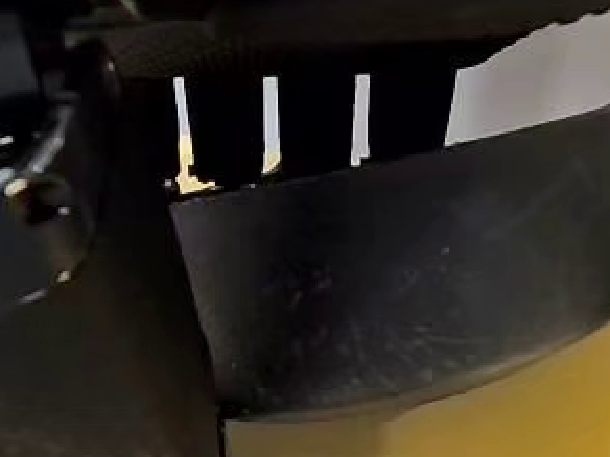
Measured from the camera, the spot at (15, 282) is 0.05 meters away.
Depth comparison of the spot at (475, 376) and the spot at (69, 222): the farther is the spot at (475, 376).
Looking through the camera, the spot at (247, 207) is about 0.08 meters away.
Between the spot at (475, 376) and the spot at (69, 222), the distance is 0.05 meters.
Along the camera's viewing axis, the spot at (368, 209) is 0.08 meters out.
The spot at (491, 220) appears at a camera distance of 0.08 meters.
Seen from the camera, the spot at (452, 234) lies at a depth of 0.08 meters.
